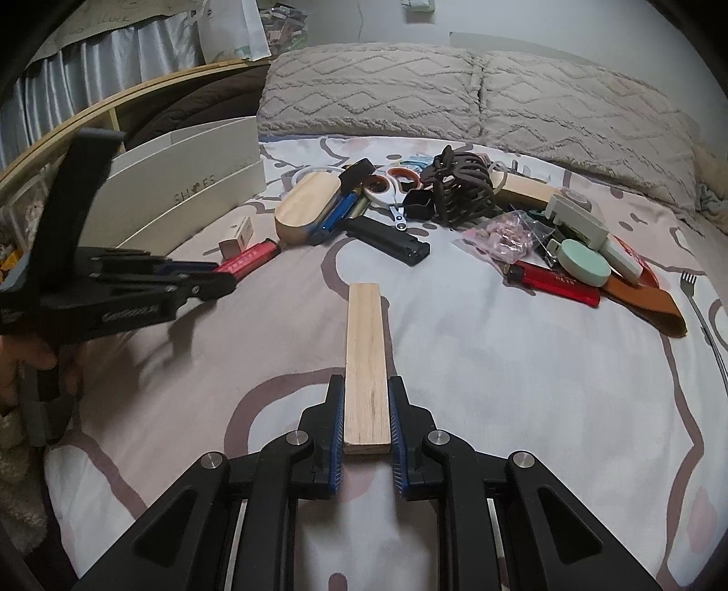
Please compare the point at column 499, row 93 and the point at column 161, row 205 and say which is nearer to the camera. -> The point at column 161, row 205 is nearer the lens.
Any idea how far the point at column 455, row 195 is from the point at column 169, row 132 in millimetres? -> Somewhere around 540 mm.
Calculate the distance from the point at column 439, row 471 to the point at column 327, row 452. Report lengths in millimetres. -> It comes to 33 mm.
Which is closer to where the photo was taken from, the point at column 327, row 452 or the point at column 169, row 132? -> Should be the point at column 327, row 452.
